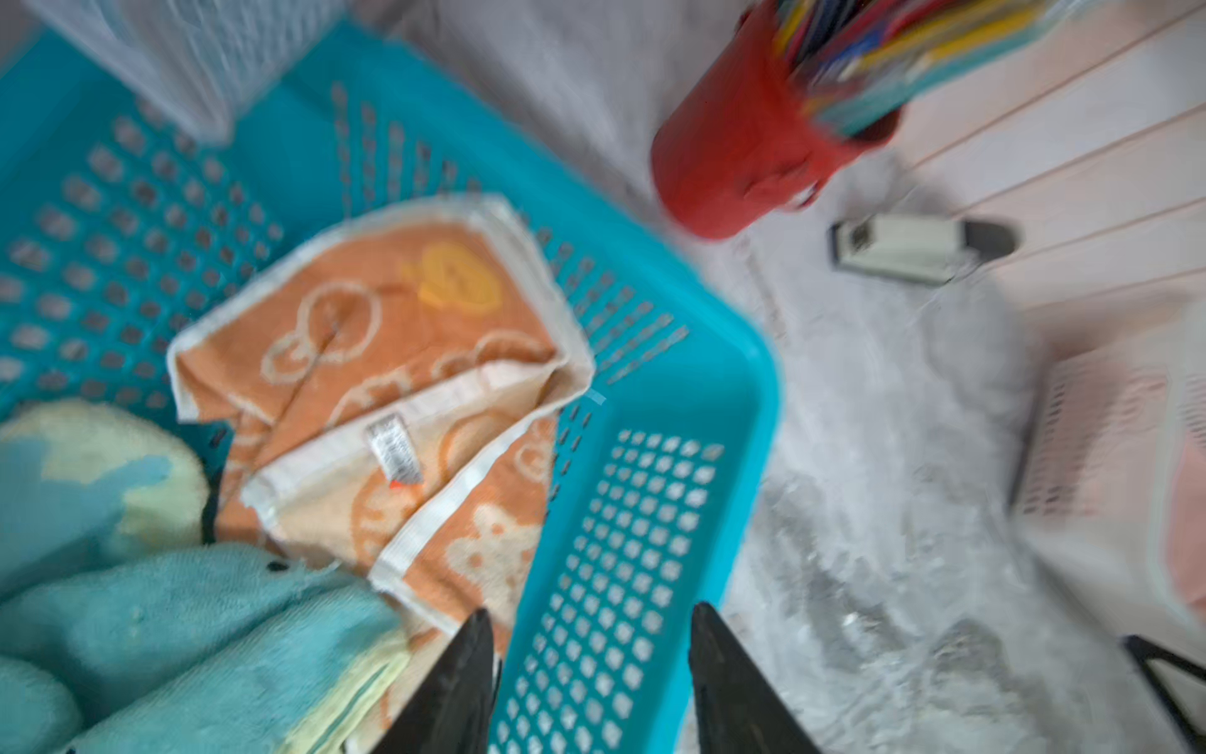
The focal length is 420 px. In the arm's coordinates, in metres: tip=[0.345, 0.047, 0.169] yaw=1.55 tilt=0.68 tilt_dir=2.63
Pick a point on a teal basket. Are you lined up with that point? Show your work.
Teal basket: pixel (144, 221)
Going straight down, the gripper lands at: (495, 524)
Error right in the picture ≈ -0.134 m
Error up in the picture ≈ 0.115 m
Picture right, in the arm's axes = (cos(yaw), sin(yaw)) = (cos(1.55), sin(1.55)) = (0.021, 1.000)
Picture up, in the arm's axes = (-sin(yaw), cos(yaw)) = (-1.000, 0.021)
Move = error right * picture right + error up * picture up = -0.134 * (0.021, 1.000) + 0.115 * (-1.000, 0.021) = (-0.118, -0.132) m
New position = tip + move = (0.345, 0.047) + (-0.118, -0.132) = (0.227, -0.085) m
Distance to move = sqrt((-0.118)^2 + (-0.132)^2) = 0.177 m
Lined up (within 0.02 m)? 0.177 >= 0.02, so no
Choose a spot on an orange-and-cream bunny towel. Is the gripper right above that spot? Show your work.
Orange-and-cream bunny towel: pixel (391, 365)
Going straight down, the gripper lands at: (495, 524)
Error right in the picture ≈ -0.052 m
Error up in the picture ≈ 0.074 m
Picture right, in the arm's axes = (cos(yaw), sin(yaw)) = (cos(1.55), sin(1.55)) = (0.021, 1.000)
Picture up, in the arm's axes = (-sin(yaw), cos(yaw)) = (-1.000, 0.021)
Move = error right * picture right + error up * picture up = -0.052 * (0.021, 1.000) + 0.074 * (-1.000, 0.021) = (-0.075, -0.050) m
New position = tip + move = (0.345, 0.047) + (-0.075, -0.050) = (0.270, -0.003) m
Distance to move = sqrt((-0.075)^2 + (-0.050)^2) = 0.090 m
Lined up (within 0.02 m)? 0.090 >= 0.02, so no
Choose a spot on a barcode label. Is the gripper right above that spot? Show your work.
Barcode label: pixel (387, 433)
Going straight down, the gripper lands at: (495, 524)
Error right in the picture ≈ -0.052 m
Error up in the picture ≈ 0.043 m
Picture right, in the arm's axes = (cos(yaw), sin(yaw)) = (cos(1.55), sin(1.55)) = (0.021, 1.000)
Picture up, in the arm's axes = (-sin(yaw), cos(yaw)) = (-1.000, 0.021)
Move = error right * picture right + error up * picture up = -0.052 * (0.021, 1.000) + 0.043 * (-1.000, 0.021) = (-0.044, -0.051) m
New position = tip + move = (0.345, 0.047) + (-0.044, -0.051) = (0.301, -0.004) m
Distance to move = sqrt((-0.044)^2 + (-0.051)^2) = 0.067 m
Lined up (within 0.02 m)? 0.067 >= 0.02, so no
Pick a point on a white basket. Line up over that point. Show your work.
White basket: pixel (198, 56)
Going straight down, the gripper lands at: (495, 524)
Error right in the picture ≈ -0.084 m
Error up in the picture ≈ 0.117 m
Picture right, in the arm's axes = (cos(yaw), sin(yaw)) = (cos(1.55), sin(1.55)) = (0.021, 1.000)
Picture up, in the arm's axes = (-sin(yaw), cos(yaw)) = (-1.000, 0.021)
Move = error right * picture right + error up * picture up = -0.084 * (0.021, 1.000) + 0.117 * (-1.000, 0.021) = (-0.119, -0.082) m
New position = tip + move = (0.345, 0.047) + (-0.119, -0.082) = (0.226, -0.035) m
Distance to move = sqrt((-0.119)^2 + (-0.082)^2) = 0.145 m
Lined up before moving (within 0.02 m)? 0.145 >= 0.02, so no
